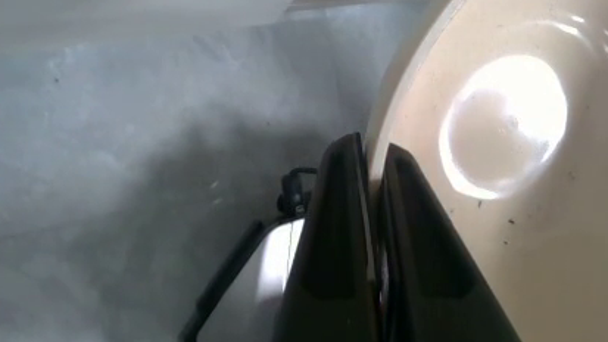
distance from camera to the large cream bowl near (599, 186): 0.16 m
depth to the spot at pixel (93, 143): 0.67 m
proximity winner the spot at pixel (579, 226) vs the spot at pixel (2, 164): the spot at pixel (579, 226)
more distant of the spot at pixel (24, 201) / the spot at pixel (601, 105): the spot at pixel (24, 201)
